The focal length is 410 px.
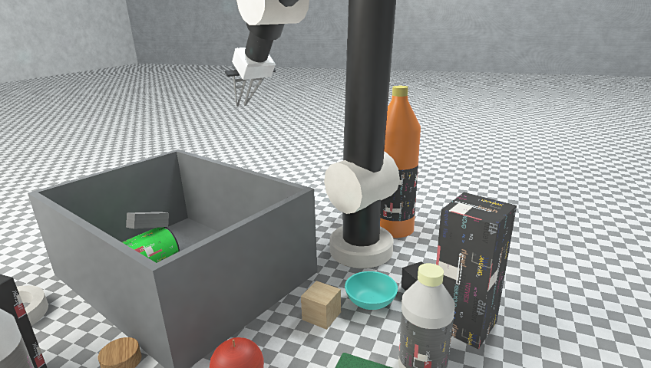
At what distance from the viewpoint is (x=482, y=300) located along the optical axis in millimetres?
550

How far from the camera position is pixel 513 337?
599 mm

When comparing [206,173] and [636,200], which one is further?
[636,200]

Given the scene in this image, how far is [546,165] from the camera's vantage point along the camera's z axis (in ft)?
4.123

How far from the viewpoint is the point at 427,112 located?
1959mm

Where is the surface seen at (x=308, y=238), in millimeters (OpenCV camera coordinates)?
(-29, 95, 718)

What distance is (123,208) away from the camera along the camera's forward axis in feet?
2.768

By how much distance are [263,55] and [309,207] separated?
37.1 cm

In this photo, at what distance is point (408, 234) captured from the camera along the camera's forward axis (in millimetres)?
880

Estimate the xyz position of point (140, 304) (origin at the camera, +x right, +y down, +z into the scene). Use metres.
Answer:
(-0.245, 0.160, 0.542)

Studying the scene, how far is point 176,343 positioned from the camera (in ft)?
1.752

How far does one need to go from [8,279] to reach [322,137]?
3.973 ft

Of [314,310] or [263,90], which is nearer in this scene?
[314,310]

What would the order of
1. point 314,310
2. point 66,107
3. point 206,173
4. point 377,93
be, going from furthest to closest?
point 66,107, point 206,173, point 377,93, point 314,310

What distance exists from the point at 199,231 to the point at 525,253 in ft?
2.240

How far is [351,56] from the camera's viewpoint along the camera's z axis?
2.131ft

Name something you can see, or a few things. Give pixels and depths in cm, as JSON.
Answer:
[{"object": "block", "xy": [147, 220], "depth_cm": 74.0}, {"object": "bowl", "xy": [371, 290], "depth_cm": 70.3}, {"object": "bottle", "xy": [426, 321], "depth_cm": 49.0}]

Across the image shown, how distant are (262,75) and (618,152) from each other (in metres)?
1.200
